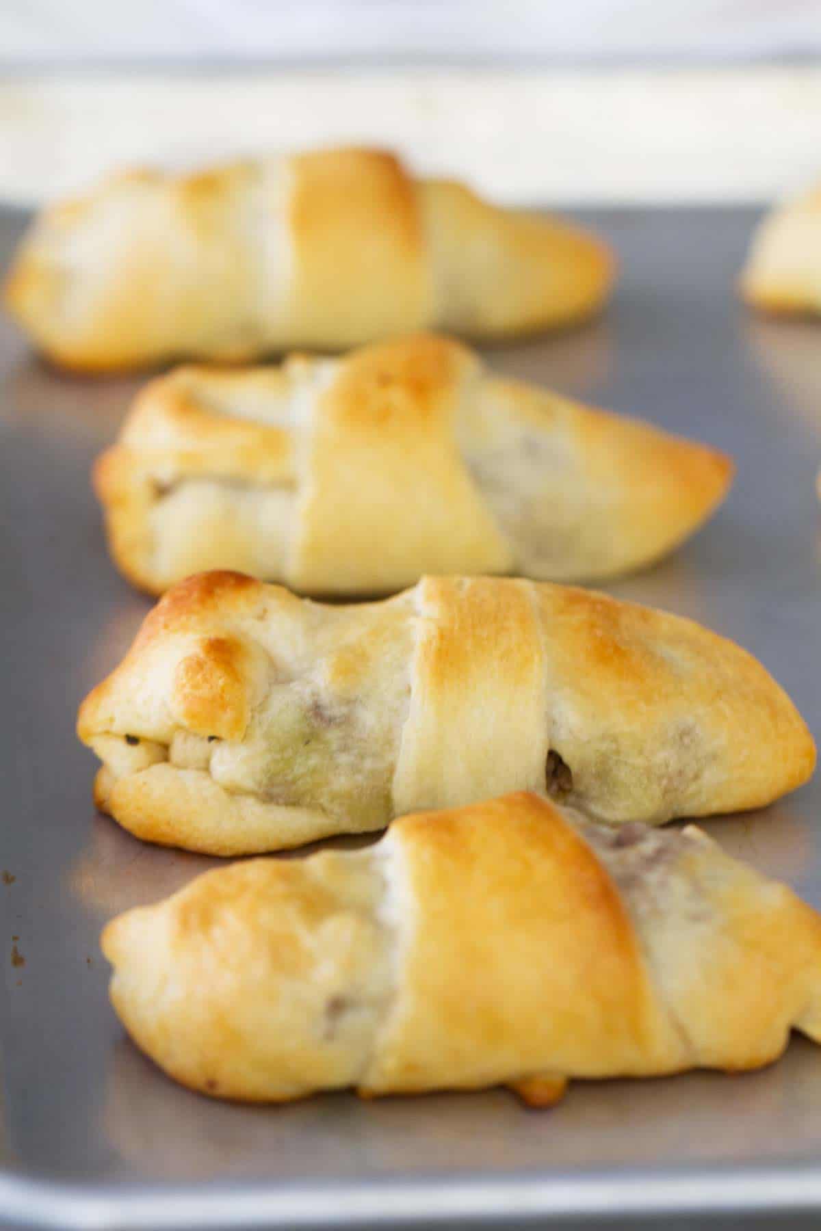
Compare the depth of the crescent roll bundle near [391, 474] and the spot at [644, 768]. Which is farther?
crescent roll bundle near [391, 474]
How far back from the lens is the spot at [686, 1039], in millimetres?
334
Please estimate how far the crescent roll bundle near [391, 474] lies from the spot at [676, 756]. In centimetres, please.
8.8
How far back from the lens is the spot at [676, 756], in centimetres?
37.8
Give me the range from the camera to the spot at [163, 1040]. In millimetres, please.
334
